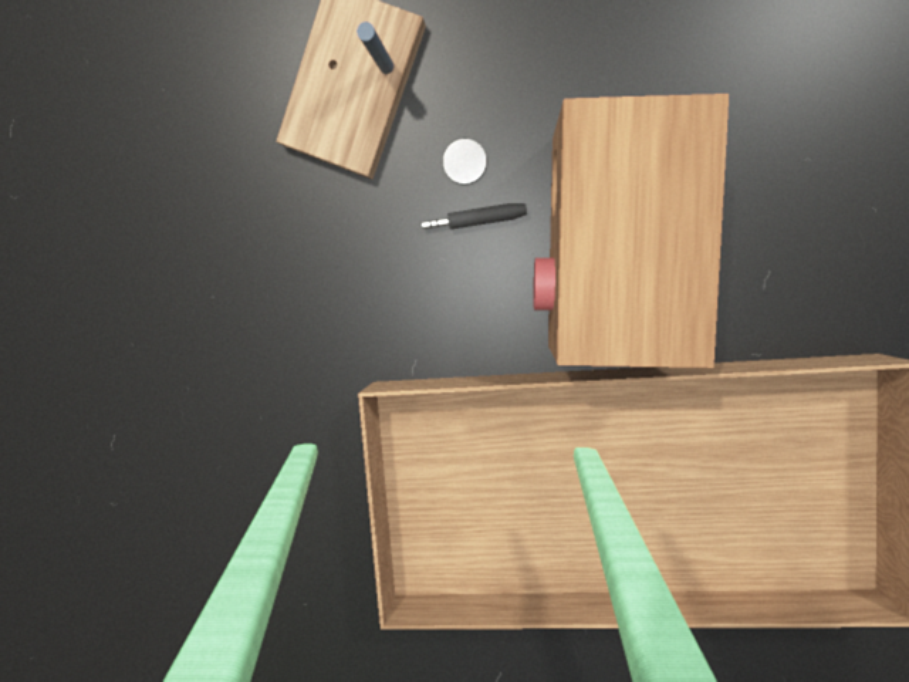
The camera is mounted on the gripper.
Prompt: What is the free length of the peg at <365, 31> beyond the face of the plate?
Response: 38 mm

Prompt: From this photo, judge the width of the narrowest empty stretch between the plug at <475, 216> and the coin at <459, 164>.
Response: 13 mm

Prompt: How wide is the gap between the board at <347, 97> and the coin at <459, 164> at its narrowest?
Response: 31 mm

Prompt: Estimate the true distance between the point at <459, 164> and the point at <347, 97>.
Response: 63 mm

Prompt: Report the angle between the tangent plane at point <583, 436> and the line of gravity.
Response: 90 deg

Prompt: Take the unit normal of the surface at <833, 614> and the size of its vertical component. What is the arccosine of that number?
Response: 90 deg

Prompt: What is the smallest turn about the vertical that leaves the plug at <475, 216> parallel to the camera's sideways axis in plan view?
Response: 8 deg

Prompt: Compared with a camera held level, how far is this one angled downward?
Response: 81 deg

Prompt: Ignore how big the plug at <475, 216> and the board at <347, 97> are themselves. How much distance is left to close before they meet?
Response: 34 mm

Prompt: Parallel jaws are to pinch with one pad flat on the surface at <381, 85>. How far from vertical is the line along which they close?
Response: 0 deg

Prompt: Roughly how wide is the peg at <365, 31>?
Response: 7 mm

